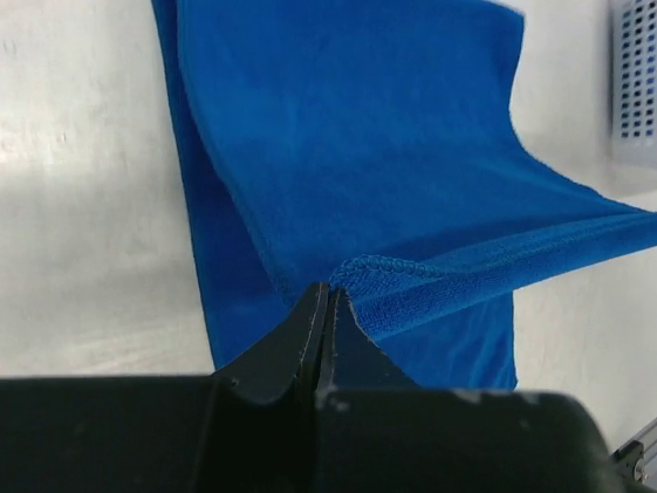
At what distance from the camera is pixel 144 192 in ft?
0.812

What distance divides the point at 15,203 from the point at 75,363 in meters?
0.084

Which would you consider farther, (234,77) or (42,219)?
(234,77)

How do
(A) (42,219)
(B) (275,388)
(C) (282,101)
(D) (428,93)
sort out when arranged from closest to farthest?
1. (B) (275,388)
2. (A) (42,219)
3. (C) (282,101)
4. (D) (428,93)

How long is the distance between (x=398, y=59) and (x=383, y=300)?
8.34 inches

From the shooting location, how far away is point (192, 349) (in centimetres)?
27.0

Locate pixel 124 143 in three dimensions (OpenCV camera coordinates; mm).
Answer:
(-105, -53, 240)

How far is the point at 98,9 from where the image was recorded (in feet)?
0.749

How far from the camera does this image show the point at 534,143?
435 mm

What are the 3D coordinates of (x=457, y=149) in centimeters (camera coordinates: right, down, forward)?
(9.7, -7.3, 34.2)

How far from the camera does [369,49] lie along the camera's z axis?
30.1 centimetres

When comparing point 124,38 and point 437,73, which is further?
point 437,73

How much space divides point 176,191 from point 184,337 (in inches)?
3.29

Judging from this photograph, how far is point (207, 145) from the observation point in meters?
0.250

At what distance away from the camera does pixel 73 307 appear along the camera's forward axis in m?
0.234

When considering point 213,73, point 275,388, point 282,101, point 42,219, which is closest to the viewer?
point 275,388

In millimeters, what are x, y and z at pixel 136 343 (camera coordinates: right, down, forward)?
(-104, 53, 253)

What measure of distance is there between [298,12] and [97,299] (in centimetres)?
19.5

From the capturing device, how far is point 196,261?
0.266m

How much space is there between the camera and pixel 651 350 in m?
0.632

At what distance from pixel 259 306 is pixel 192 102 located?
12.5 centimetres

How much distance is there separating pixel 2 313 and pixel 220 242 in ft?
0.358
